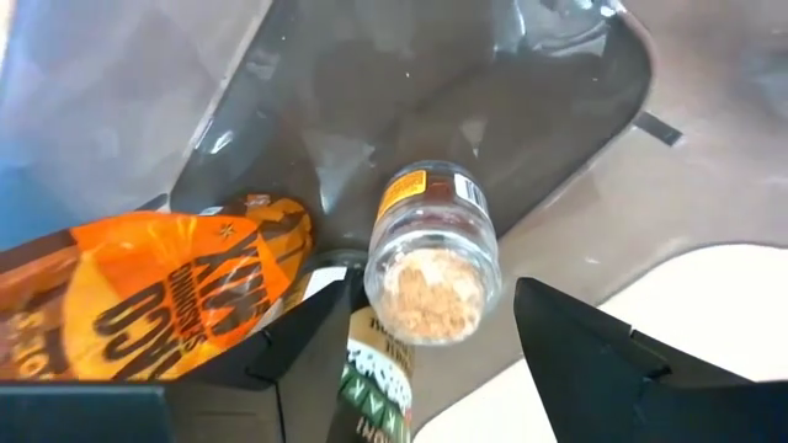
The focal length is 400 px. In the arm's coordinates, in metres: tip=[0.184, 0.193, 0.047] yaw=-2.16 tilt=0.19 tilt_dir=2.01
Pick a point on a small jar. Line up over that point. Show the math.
Small jar: pixel (434, 251)
Going straight down, the gripper lands at: (437, 199)
Gap right in the picture: about -0.002 m
Gap up in the picture: about 0.017 m, after correcting for the viewing angle (in raw pixels, the point is below the landing spot)
Picture right, in the arm's axes = (cos(yaw), sin(yaw)) = (cos(-2.16), sin(-2.16)) = (-0.556, -0.831)
Picture up, in the arm's axes = (-sin(yaw), cos(yaw)) = (0.831, -0.556)
Move = gap right * picture right + gap up * picture up = -0.002 * (-0.556, -0.831) + 0.017 * (0.831, -0.556) = (0.015, -0.008) m
Goal = tip + move = (0.184, 0.193) + (0.015, -0.008) = (0.199, 0.185) m
Distance to move = sqrt(0.015^2 + (-0.008)^2) = 0.017 m
Lined up before the move (within 0.02 m)? 0.017 < 0.02, so yes
